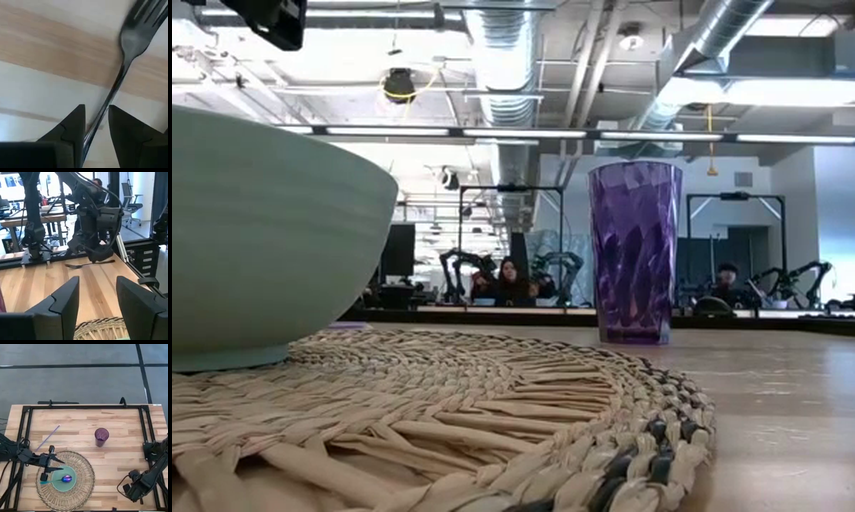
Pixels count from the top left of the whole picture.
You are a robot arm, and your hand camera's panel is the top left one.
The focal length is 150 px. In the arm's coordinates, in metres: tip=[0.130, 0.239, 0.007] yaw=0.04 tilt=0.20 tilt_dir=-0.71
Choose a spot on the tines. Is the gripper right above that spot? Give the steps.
Tines: pixel (152, 11)
Spot straight below the gripper: (93, 99)
Gap right in the picture ≈ 0.037 m
Gap up in the picture ≈ 0.064 m
Picture right, in the arm's axes = (cos(yaw), sin(yaw)) = (cos(0.04), sin(0.04)) = (0.999, 0.040)
Picture up, in the arm's axes = (-sin(yaw), cos(yaw)) = (-0.040, 0.999)
Move = gap right * picture right + gap up * picture up = 0.037 * (0.999, 0.040) + 0.064 * (-0.040, 0.999) = (0.034, 0.065) m
Target = tip + move = (0.130, 0.239) + (0.034, 0.065) = (0.164, 0.304) m
Distance to move = sqrt(0.034^2 + 0.065^2) = 0.073 m
Lined up (within 0.02 m)? 0.073 >= 0.02, so no
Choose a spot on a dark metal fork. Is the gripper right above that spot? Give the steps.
Dark metal fork: pixel (138, 37)
Spot straight below the gripper: (93, 99)
Gap right in the picture ≈ 0.029 m
Gap up in the picture ≈ 0.047 m
Picture right, in the arm's axes = (cos(yaw), sin(yaw)) = (cos(0.04), sin(0.04)) = (0.999, 0.040)
Picture up, in the arm's axes = (-sin(yaw), cos(yaw)) = (-0.040, 0.999)
Move = gap right * picture right + gap up * picture up = 0.029 * (0.999, 0.040) + 0.047 * (-0.040, 0.999) = (0.027, 0.048) m
Target = tip + move = (0.130, 0.239) + (0.027, 0.048) = (0.157, 0.287) m
Distance to move = sqrt(0.027^2 + 0.048^2) = 0.055 m
Lined up (within 0.02 m)? 0.055 >= 0.02, so no
